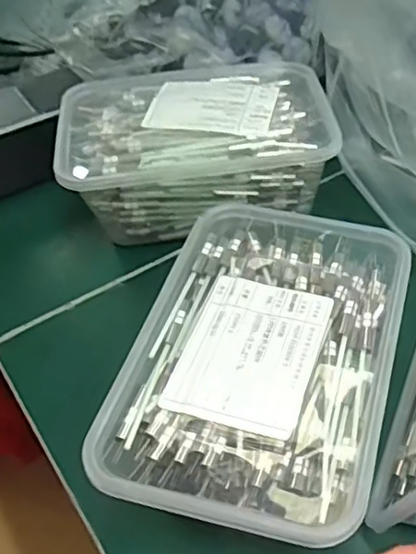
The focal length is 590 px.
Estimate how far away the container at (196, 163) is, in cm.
40.0
